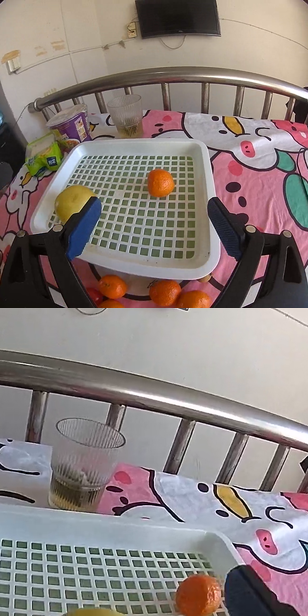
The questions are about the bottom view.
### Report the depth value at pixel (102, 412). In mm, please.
It's 1621mm away.

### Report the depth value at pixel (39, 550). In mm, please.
It's 315mm away.

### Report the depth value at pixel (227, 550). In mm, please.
It's 391mm away.

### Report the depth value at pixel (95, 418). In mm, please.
It's 1628mm away.

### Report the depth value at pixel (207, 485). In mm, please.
It's 614mm away.

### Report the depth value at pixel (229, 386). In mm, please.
It's 1765mm away.

